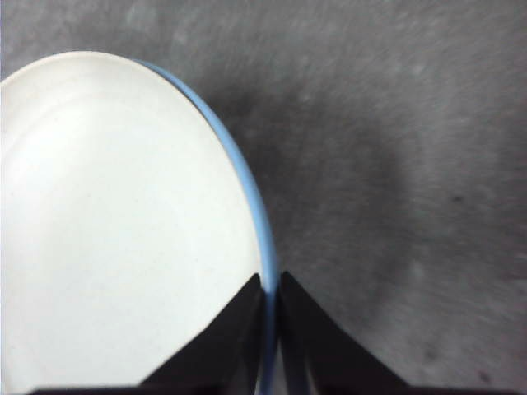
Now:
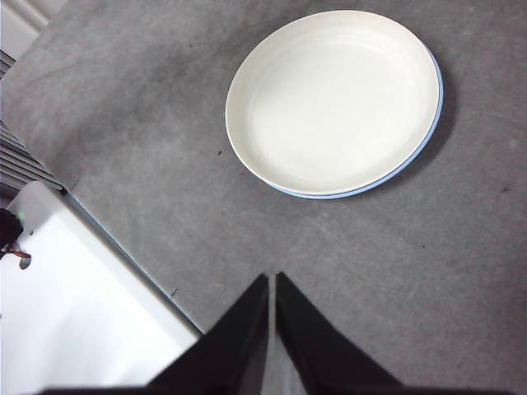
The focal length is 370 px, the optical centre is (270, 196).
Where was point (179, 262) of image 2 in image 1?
out of view
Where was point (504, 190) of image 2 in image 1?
[429, 360]
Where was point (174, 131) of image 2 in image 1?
out of view
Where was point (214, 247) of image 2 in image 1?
out of view
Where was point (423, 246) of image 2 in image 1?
out of view
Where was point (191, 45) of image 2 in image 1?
out of view
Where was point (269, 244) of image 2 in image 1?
out of view
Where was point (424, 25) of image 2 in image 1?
[253, 97]
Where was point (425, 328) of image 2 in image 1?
out of view
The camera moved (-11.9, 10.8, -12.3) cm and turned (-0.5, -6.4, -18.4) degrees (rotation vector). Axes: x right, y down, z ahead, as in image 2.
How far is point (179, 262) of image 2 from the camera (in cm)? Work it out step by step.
Same point in image 1: out of view, so can't triangulate
Depth ≈ 38.5 cm
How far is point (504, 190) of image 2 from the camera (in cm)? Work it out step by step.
Same point in image 1: (429, 360)
Lens distortion: small
With the camera's turn undone = (429, 360) rotated by (0.5, 6.4, 18.4) degrees = (415, 414)
Disparity in y = 414 − 190 = 224 px
Pixels from centre = 414 − 196 = 218 px
Depth = (focal length × move down − pixels from centre × move ahead) ÷ disparity = (370 × 10.8 − 218 × (-12.3)) ÷ 224 = (3996 − (-2681.4)) ÷ 224 = 6677.4 ÷ 224 = 29.8 cm
